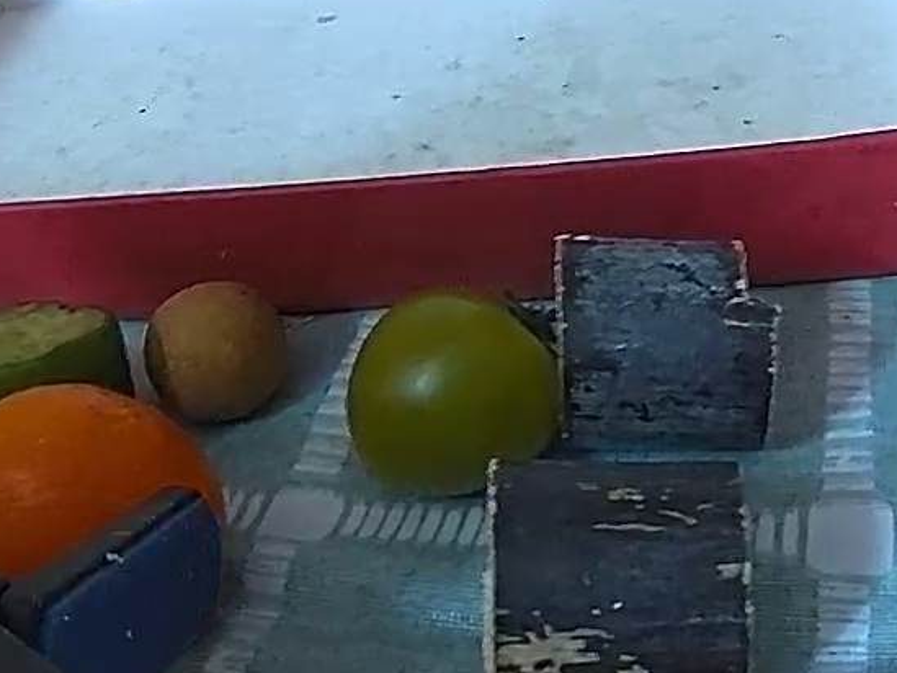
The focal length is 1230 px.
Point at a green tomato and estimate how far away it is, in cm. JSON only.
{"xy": [450, 389], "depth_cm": 18.6}
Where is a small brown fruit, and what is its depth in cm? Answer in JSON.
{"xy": [214, 338], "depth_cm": 20.9}
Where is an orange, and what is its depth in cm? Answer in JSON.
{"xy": [41, 471], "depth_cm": 15.5}
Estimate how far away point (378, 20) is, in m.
0.348
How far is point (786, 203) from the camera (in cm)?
22.1
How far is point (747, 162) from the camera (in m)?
0.215
